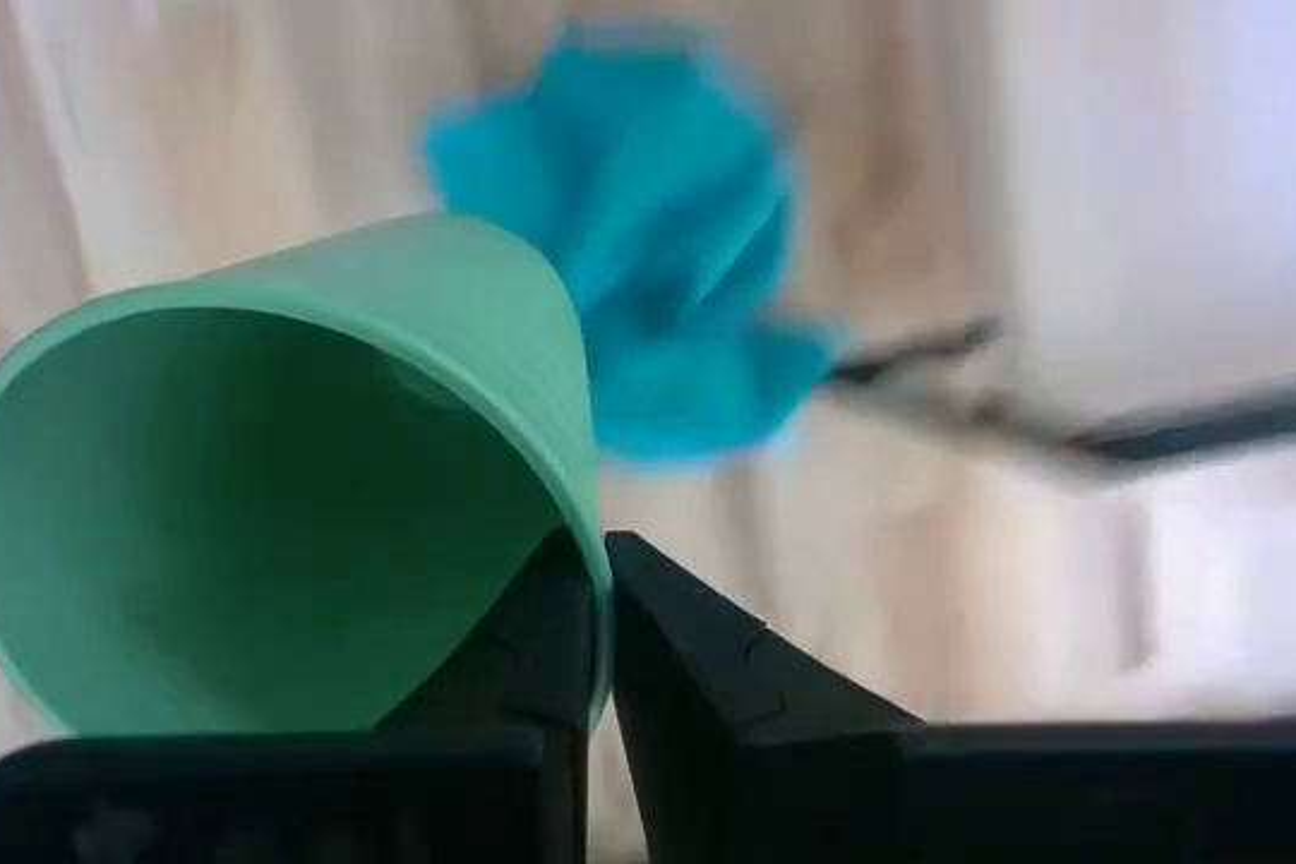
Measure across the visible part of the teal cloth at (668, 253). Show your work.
Actual size ≈ 17.7 cm
Edge pixels: (545, 61), (779, 427)
Apparent size = √((779 - 545)² + (427 - 61)²) = 434 px
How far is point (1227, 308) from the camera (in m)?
0.347
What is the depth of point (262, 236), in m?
0.331
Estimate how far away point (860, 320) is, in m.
0.344
